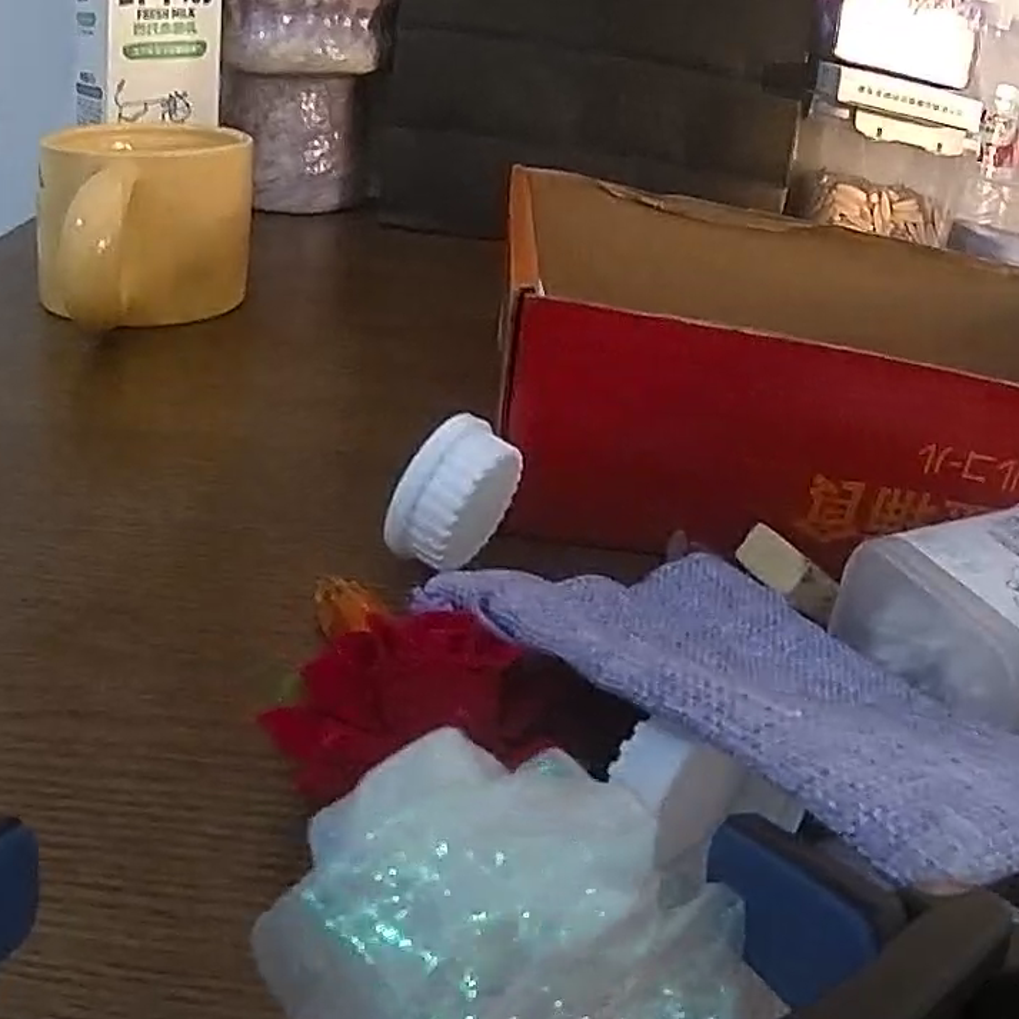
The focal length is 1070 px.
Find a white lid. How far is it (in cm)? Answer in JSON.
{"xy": [455, 489], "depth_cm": 26.2}
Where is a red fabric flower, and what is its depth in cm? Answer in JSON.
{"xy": [383, 682], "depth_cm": 18.9}
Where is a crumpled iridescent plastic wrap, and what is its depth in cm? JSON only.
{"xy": [498, 925], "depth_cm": 12.4}
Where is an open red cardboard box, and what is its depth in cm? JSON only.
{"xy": [883, 453], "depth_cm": 27.0}
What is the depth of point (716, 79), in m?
0.584
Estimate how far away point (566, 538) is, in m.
0.299
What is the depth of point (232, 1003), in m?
0.163
